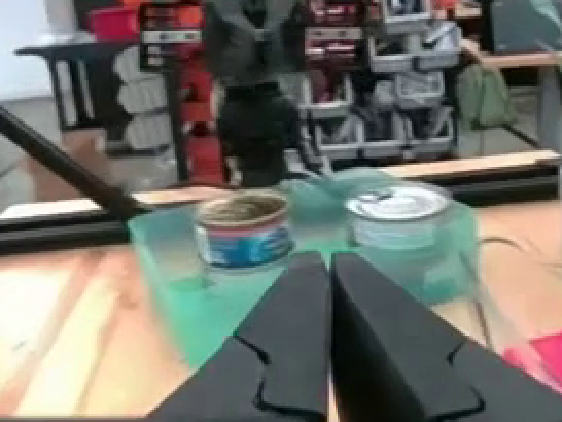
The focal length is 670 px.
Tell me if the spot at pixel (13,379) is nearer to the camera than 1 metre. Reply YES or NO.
YES
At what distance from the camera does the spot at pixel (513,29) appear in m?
2.17 metres
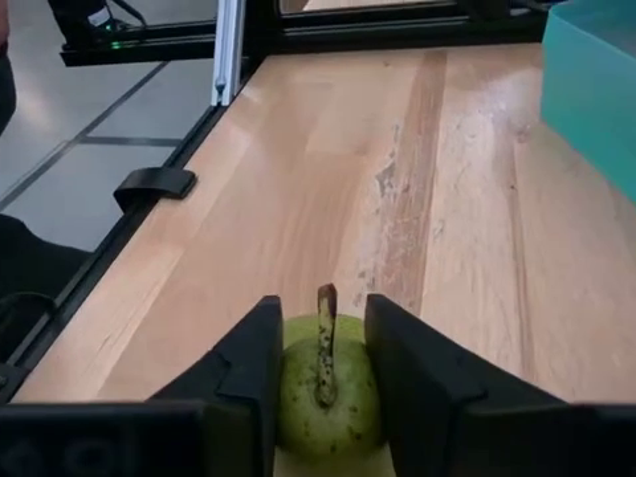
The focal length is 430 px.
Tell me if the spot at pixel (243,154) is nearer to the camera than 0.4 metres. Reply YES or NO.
YES
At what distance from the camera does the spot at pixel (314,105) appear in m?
0.37 metres
